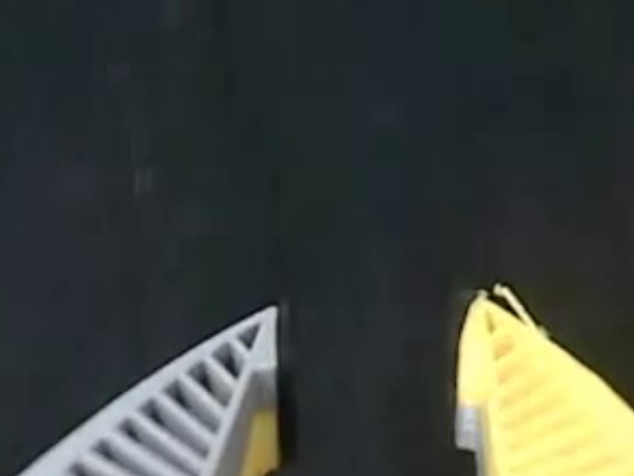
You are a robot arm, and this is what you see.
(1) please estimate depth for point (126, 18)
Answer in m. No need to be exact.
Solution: It's roughly 0.22 m from the lens.
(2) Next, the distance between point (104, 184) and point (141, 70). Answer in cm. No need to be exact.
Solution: roughly 3 cm
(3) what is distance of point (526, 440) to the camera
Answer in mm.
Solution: The depth is 102 mm.
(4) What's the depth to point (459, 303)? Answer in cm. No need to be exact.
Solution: About 18 cm from the camera.
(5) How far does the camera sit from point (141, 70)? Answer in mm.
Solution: I'd estimate 211 mm.
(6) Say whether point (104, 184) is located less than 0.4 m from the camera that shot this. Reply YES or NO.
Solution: YES.
